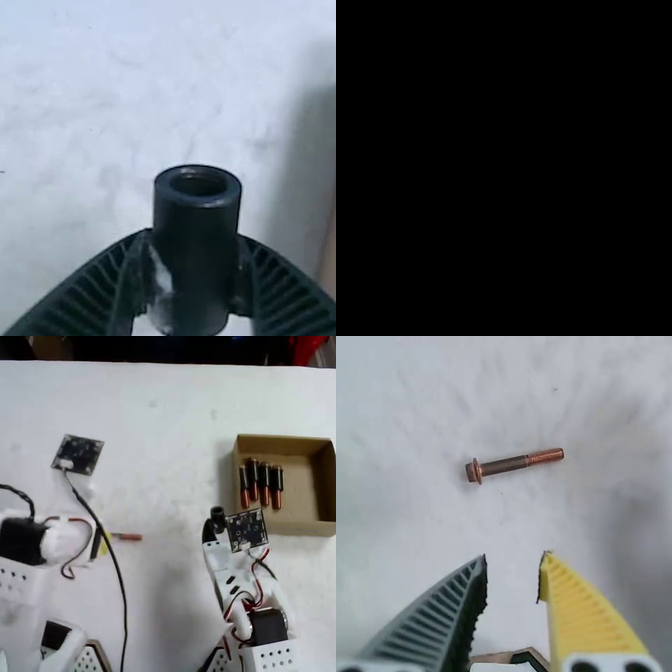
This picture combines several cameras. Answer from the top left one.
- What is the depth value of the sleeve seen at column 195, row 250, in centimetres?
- 11.9 centimetres.
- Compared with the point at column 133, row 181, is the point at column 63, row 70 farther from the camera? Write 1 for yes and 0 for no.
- 1
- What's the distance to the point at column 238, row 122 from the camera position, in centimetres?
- 25.1 centimetres.
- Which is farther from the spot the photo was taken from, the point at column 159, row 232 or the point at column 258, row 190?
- The point at column 258, row 190.
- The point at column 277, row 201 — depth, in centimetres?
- 22.5 centimetres.
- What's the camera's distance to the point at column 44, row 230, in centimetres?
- 21.9 centimetres.
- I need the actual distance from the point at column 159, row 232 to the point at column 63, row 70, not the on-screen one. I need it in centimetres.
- 16.8 centimetres.
